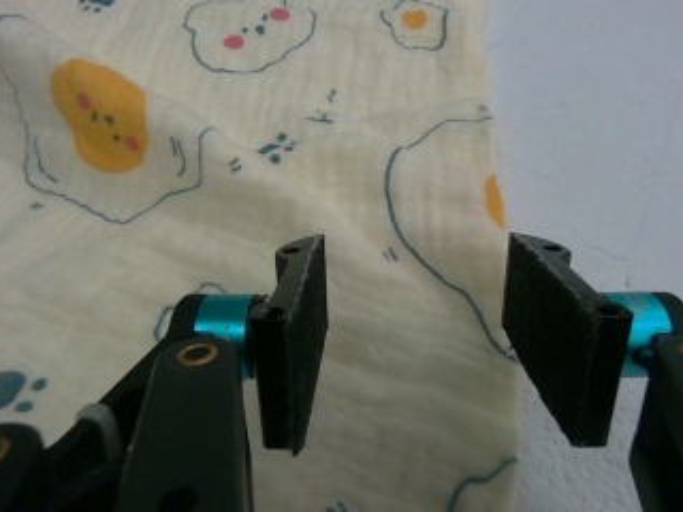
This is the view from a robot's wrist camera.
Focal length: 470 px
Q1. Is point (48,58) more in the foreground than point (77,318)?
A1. No.

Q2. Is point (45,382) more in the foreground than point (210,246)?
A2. Yes.

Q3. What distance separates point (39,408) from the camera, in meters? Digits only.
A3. 0.098

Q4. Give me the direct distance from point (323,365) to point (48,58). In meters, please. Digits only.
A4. 0.149

